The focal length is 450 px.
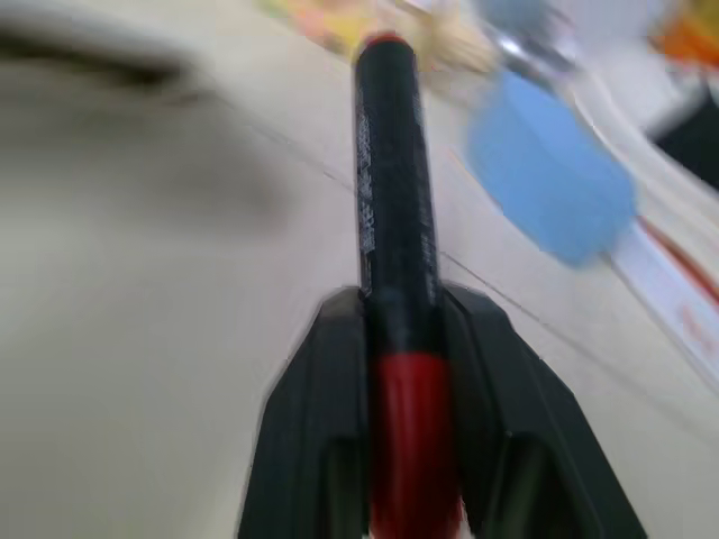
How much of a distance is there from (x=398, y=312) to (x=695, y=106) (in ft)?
0.919

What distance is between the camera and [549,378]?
6.5 cm

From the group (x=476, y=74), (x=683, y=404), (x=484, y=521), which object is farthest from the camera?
(x=476, y=74)

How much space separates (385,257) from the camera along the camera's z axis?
0.299 ft

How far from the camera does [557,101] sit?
30.4 cm

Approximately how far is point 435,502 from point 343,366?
26mm

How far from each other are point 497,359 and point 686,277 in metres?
0.273

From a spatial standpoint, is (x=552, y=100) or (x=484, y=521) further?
(x=552, y=100)

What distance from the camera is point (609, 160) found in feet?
0.901

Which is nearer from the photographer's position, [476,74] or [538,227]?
[538,227]

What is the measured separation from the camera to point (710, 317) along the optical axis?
261 millimetres

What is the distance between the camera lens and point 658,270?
27.7cm

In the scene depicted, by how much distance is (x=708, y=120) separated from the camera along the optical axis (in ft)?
0.831

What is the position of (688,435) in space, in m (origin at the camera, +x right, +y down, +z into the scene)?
(0.169, 0.084, 0.222)

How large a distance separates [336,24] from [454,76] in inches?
4.66

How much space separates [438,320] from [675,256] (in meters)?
0.264

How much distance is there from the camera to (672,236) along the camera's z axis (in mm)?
272

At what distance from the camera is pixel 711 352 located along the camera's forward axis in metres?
0.261

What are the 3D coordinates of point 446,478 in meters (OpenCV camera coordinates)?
(0.015, 0.033, 0.070)

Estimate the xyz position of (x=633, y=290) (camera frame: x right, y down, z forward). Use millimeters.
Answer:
(182, 14, 286)

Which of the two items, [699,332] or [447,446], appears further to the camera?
[699,332]

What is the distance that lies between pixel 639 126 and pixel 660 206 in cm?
5.1

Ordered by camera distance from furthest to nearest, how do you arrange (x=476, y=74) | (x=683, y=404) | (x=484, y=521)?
1. (x=476, y=74)
2. (x=683, y=404)
3. (x=484, y=521)
